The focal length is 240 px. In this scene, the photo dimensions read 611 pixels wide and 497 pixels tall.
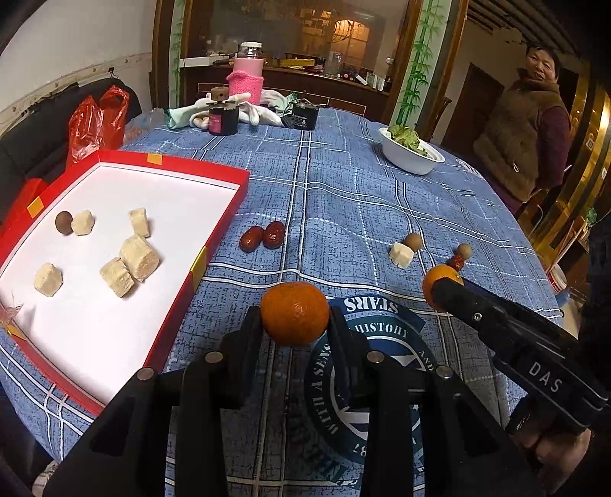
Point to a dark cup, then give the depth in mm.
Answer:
(223, 119), 355 mm

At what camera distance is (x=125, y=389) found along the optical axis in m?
0.053

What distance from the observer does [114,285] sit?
0.417 feet

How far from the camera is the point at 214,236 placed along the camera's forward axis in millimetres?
178

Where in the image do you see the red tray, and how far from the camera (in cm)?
(225, 218), 20.2 cm

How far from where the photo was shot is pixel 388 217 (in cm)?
27.9

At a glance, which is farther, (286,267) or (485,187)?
(485,187)

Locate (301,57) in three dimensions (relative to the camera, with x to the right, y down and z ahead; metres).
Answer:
(0.037, -1.089, 0.997)

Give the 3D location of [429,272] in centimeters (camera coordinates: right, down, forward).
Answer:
(9.2, 1.5, 14.1)

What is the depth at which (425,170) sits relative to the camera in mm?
389

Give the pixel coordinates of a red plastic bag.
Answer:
(97, 122)

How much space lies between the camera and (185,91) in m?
1.090

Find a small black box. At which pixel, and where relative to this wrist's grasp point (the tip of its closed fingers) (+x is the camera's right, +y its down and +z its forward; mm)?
(304, 119), offset (20, -308, 305)

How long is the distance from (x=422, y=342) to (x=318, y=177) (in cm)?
24.1

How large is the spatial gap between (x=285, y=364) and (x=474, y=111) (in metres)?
5.146

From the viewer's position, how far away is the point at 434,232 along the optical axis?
0.905 ft

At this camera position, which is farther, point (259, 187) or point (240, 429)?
point (259, 187)

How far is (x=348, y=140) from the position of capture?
0.443 metres

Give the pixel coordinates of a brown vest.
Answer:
(523, 142)

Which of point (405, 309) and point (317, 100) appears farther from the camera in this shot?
point (317, 100)

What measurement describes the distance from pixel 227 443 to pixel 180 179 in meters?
0.271

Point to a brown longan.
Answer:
[64, 223]

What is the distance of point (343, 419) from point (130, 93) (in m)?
1.624
